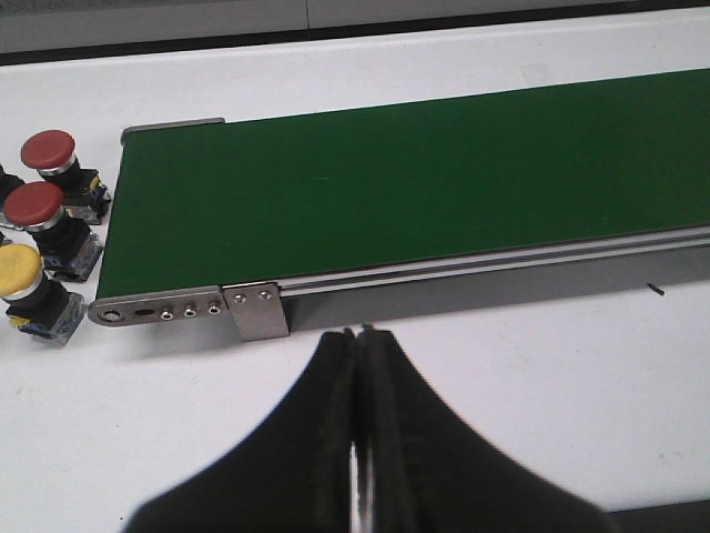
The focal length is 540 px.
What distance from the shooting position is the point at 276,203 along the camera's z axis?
14.69 inches

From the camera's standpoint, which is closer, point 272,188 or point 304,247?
point 304,247

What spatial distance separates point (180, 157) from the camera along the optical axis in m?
0.40

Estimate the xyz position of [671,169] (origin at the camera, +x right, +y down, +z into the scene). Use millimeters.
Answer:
(219, -50, 382)

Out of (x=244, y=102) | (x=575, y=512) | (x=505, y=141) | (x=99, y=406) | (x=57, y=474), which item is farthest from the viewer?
(x=244, y=102)

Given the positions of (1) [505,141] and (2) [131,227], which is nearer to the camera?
(2) [131,227]

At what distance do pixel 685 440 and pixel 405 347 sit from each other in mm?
182

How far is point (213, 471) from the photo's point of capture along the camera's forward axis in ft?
0.22

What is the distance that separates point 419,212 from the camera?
0.36 meters

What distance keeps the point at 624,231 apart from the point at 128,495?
34.8 centimetres

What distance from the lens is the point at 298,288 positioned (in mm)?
344

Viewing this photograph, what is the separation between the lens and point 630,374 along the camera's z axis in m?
0.37

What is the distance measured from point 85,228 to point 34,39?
0.29 m

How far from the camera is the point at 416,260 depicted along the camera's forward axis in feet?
1.12

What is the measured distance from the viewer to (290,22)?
59.3cm

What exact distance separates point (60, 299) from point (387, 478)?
0.37 meters

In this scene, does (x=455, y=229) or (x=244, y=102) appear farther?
(x=244, y=102)

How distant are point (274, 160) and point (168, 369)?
6.49 inches

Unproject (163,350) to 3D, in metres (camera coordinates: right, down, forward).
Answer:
(-0.136, 0.077, 0.387)

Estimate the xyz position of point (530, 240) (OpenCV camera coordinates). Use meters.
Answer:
(0.111, -0.001, 0.348)

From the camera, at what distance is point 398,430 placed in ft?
0.25

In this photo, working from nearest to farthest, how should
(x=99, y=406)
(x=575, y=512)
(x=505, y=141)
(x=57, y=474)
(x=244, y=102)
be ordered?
(x=575, y=512)
(x=57, y=474)
(x=99, y=406)
(x=505, y=141)
(x=244, y=102)

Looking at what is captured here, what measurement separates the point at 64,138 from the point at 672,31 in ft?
2.01
